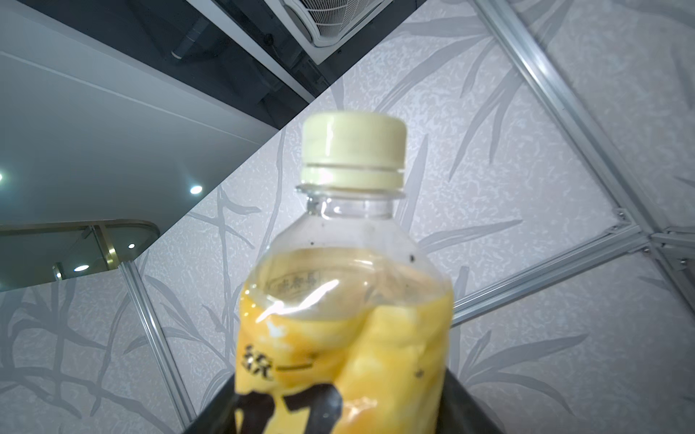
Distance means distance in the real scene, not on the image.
distance from point <613, 57> to point <528, 69> is roughly 123 mm
Between point <603, 110> and point <446, 39>, the nearer to the camera turns out to be point <603, 110>.
The distance separating point <603, 110> and point <162, 403> is roughly 1242 mm.
The camera is separated from point <572, 402> by 464 mm.
The actual distance between point <464, 58> and point <572, 402> is close to 659 mm.
Point <162, 403> lies at roughly 755 mm from the camera.
The image puts point <464, 58> at a depth of 495 mm.
